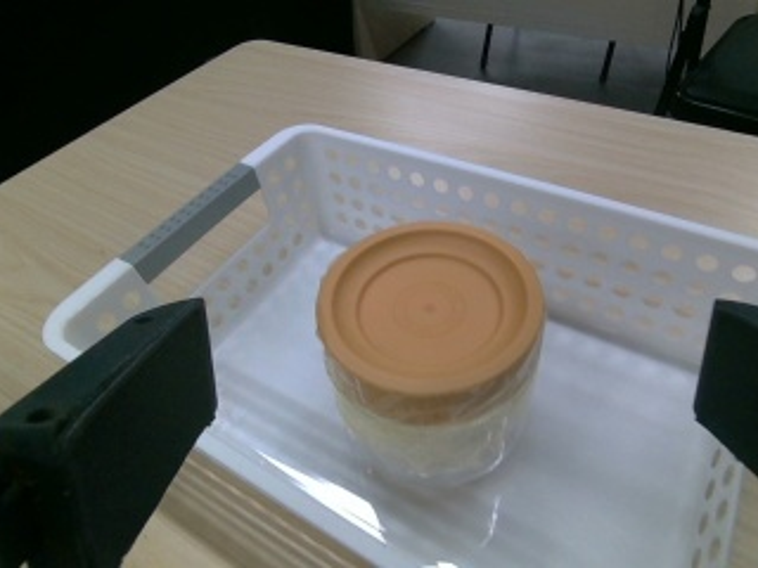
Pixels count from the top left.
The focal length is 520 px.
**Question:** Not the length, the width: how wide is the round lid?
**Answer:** A gripper closing on the round lid needs an opening of about 7.7 cm.

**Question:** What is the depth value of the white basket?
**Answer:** In camera coordinates, the white basket has a depth of 21.5 cm.

